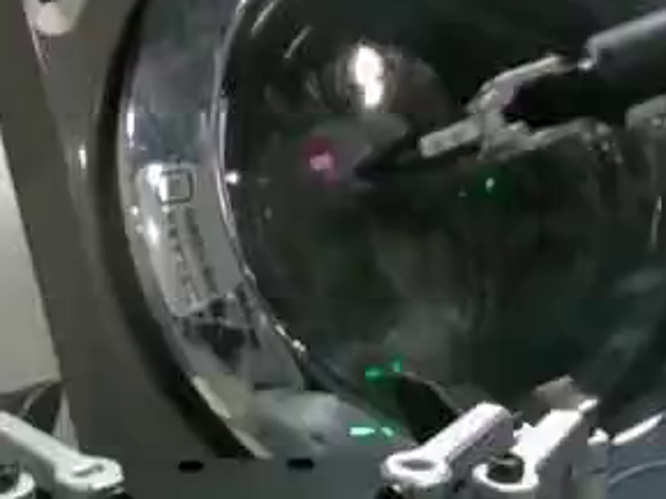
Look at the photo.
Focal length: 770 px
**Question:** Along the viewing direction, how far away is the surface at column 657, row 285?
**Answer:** 25.8 inches

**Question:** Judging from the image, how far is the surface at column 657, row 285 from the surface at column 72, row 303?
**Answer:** 18.0 inches

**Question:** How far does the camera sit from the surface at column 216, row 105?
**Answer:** 21.5 inches

